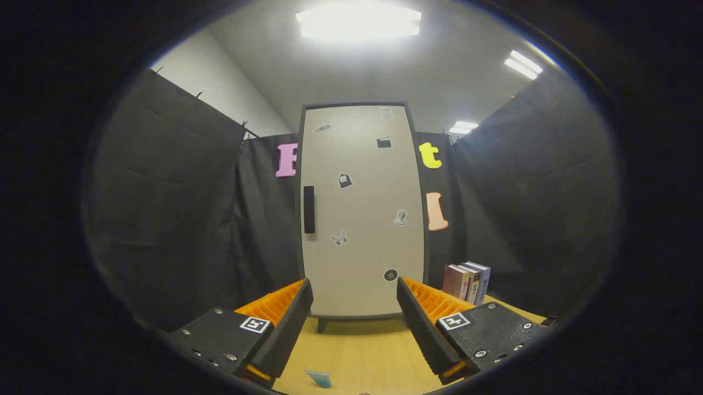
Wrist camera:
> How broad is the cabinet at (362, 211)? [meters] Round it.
Probably around 0.34 meters.
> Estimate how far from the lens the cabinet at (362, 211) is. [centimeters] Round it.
It's about 48 centimeters away.
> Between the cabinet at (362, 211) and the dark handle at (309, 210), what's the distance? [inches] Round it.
I get 6 inches.
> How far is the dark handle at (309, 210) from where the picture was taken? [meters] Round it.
Around 0.47 meters.
